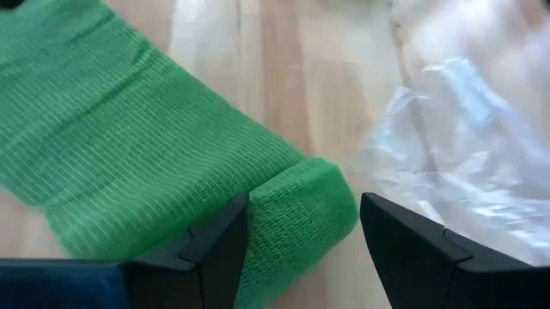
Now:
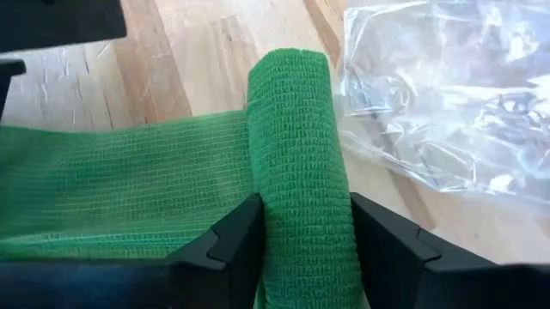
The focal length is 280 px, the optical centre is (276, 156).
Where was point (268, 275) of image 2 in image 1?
moved
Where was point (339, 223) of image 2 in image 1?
moved
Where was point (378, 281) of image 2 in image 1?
on the gripper
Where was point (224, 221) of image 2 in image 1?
on the gripper
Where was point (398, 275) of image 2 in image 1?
on the gripper
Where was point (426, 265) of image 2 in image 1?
on the gripper
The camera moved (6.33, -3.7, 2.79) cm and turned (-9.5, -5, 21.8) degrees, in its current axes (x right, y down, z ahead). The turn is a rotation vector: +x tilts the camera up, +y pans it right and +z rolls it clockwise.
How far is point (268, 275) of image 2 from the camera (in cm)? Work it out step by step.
In image 1: it moved, so can't triangulate
Depth ~ 8.7 cm
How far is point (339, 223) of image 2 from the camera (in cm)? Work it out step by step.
In image 1: it moved, so can't triangulate
Depth ~ 8.5 cm
